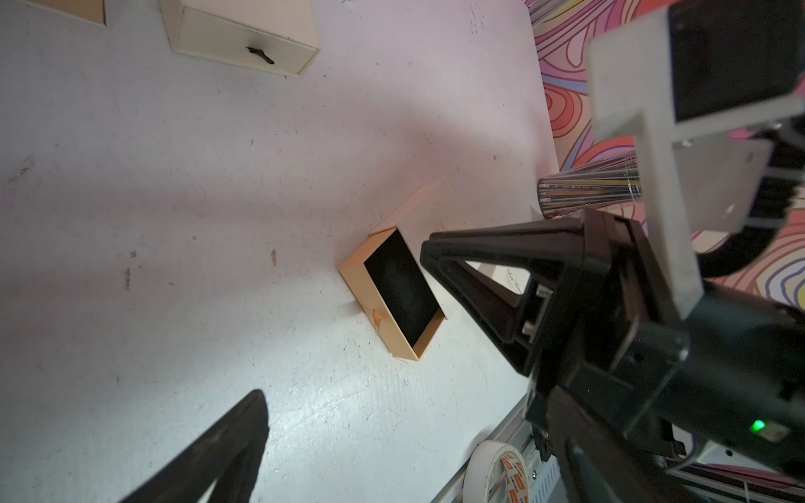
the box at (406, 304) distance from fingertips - 13 cm.
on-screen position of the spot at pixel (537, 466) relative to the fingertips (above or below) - Below.
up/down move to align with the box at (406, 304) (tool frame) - Down 5 cm.
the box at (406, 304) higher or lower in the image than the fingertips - Higher.
